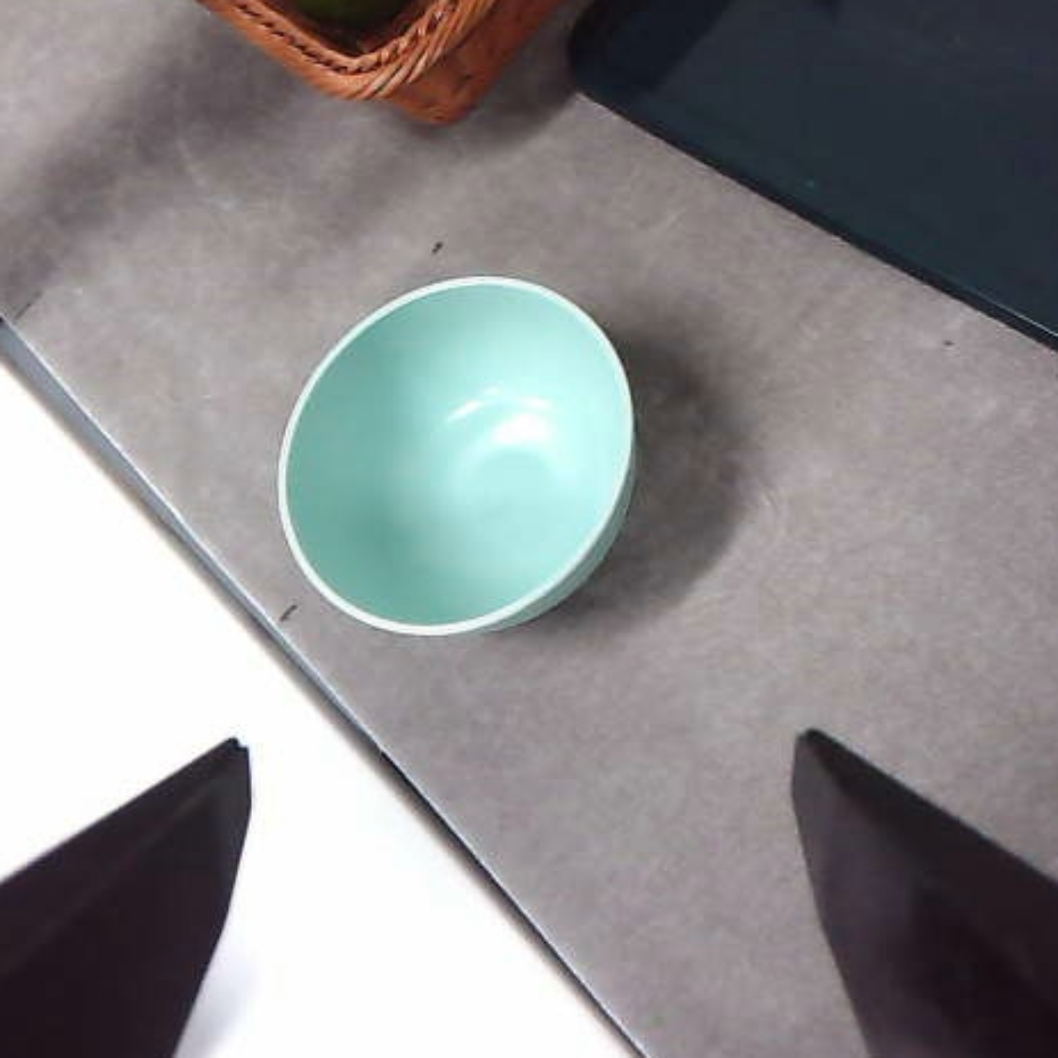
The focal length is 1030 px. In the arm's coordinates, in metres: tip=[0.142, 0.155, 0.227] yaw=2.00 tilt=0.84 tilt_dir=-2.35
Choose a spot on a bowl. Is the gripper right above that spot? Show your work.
Bowl: pixel (460, 455)
Going straight down, the gripper lands at: (780, 879)
Gap right in the picture: about -0.100 m
Gap up in the picture: about 0.147 m
Picture right, in the arm's axes = (cos(yaw), sin(yaw)) = (cos(2.00), sin(2.00)) = (-0.416, 0.909)
Picture up, in the arm's axes = (-sin(yaw), cos(yaw)) = (-0.909, -0.416)
Move = gap right * picture right + gap up * picture up = -0.100 * (-0.416, 0.909) + 0.147 * (-0.909, -0.416) = (-0.092, -0.152) m
Target = tip + move = (0.142, 0.155) + (-0.092, -0.152) = (0.050, 0.003) m
Length of the move = sqrt((-0.092)^2 + (-0.152)^2) = 0.178 m
Lined up (within 0.02 m)? 0.178 >= 0.02, so no
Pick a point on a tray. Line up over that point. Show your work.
Tray: pixel (938, 135)
Going straight down, the gripper lands at: (780, 879)
Gap right in the picture: about 0.077 m
Gap up in the picture: about 0.238 m
Picture right, in the arm's axes = (cos(yaw), sin(yaw)) = (cos(2.00), sin(2.00)) = (-0.416, 0.909)
Picture up, in the arm's axes = (-sin(yaw), cos(yaw)) = (-0.909, -0.416)
Move = gap right * picture right + gap up * picture up = 0.077 * (-0.416, 0.909) + 0.238 * (-0.909, -0.416) = (-0.248, -0.029) m
Target = tip + move = (0.142, 0.155) + (-0.248, -0.029) = (-0.106, 0.126) m
Length of the move = sqrt((-0.248)^2 + (-0.029)^2) = 0.250 m
Already lined up (within 0.02 m)? 0.250 >= 0.02, so no
